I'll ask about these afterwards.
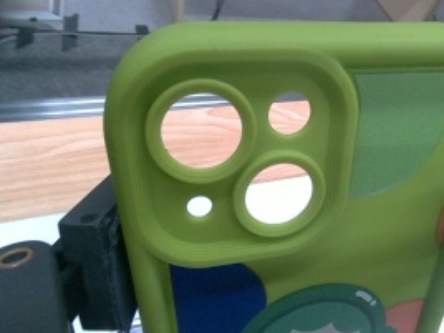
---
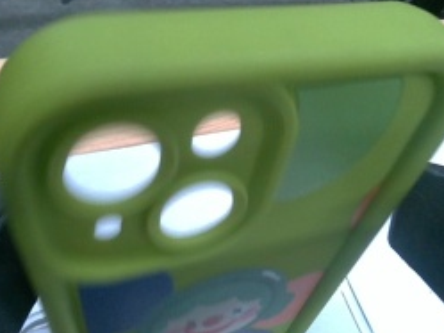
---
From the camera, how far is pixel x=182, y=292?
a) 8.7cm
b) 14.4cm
a
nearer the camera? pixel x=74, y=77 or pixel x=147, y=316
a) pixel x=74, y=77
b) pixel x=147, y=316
a
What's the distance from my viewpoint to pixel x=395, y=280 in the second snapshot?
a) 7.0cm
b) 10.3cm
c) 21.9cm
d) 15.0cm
c
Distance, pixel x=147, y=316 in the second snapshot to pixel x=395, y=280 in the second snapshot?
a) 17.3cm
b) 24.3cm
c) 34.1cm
a
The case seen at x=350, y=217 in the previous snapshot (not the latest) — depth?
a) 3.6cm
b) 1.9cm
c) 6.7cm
c
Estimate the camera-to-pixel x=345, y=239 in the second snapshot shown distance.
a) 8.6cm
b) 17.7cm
a
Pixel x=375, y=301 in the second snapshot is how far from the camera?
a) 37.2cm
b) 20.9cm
b
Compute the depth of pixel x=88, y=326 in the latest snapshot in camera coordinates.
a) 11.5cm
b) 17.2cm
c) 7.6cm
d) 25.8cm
c
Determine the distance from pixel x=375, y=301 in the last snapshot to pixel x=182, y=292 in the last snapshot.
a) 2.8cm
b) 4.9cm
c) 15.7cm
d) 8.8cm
c
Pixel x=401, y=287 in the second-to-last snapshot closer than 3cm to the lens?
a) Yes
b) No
b
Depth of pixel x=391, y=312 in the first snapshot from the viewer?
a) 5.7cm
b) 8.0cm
b
